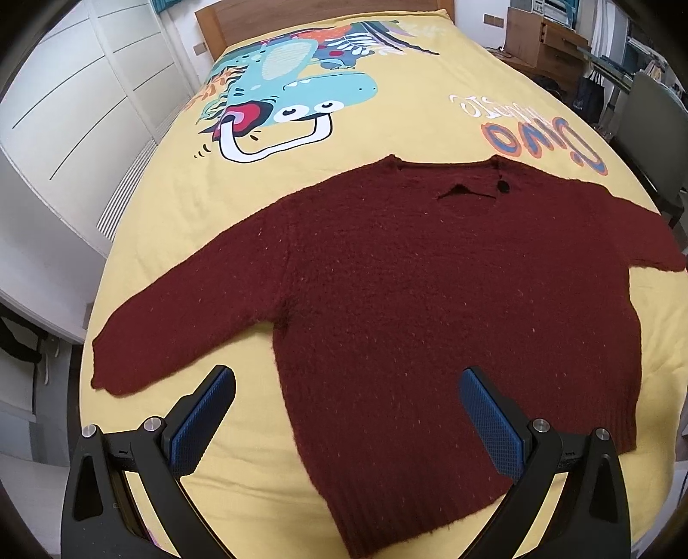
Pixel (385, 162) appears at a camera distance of 0.34 metres.
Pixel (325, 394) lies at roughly 0.25 metres from the camera.
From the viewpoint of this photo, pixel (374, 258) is 0.30 metres away.
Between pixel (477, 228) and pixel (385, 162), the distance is 0.16 metres.
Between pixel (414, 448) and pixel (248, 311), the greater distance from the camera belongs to pixel (248, 311).
